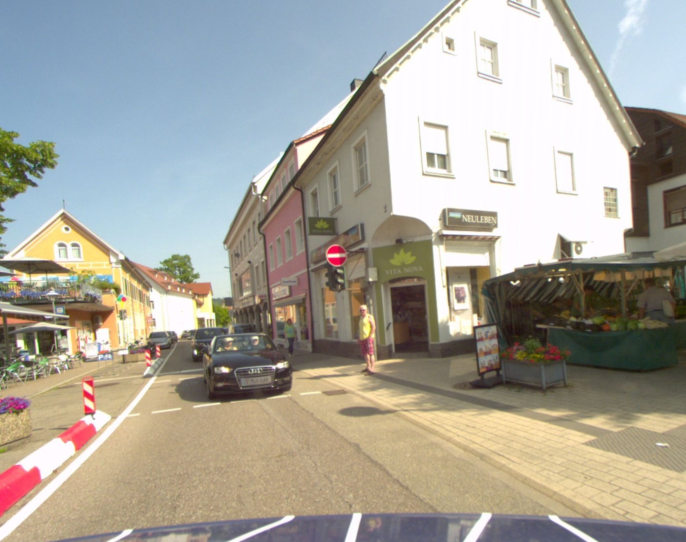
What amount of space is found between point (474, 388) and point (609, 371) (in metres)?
2.76

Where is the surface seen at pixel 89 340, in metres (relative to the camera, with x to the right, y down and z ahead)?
(-17.31, 4.80, 26.51)

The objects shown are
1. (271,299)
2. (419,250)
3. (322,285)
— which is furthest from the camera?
(271,299)

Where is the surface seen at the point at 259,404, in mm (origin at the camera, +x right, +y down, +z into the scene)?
(-1760, 2809, 7851)

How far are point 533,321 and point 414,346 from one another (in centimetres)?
489

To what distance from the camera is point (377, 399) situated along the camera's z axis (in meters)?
7.42

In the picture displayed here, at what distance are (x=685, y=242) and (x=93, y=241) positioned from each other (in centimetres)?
4138

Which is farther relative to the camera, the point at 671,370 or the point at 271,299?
the point at 271,299

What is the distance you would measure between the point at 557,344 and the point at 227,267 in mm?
39628

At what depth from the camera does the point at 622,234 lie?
49.4ft

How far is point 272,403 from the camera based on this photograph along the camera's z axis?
7.91 m

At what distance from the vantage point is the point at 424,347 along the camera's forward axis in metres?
13.3

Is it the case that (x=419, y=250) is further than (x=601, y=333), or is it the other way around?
(x=419, y=250)

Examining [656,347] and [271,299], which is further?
[271,299]

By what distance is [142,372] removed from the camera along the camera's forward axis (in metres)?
15.6

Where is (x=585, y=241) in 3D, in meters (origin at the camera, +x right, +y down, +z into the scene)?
(8.63, -1.02, 13.51)

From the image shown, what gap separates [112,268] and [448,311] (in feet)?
122

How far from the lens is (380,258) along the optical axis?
1143 cm

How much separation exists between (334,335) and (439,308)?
18.8ft

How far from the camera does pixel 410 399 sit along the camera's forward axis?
7.08 meters

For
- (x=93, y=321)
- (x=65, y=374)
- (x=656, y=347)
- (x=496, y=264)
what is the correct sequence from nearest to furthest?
(x=656, y=347) < (x=496, y=264) < (x=65, y=374) < (x=93, y=321)

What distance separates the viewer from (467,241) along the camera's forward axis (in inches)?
443

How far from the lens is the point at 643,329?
22.9 ft
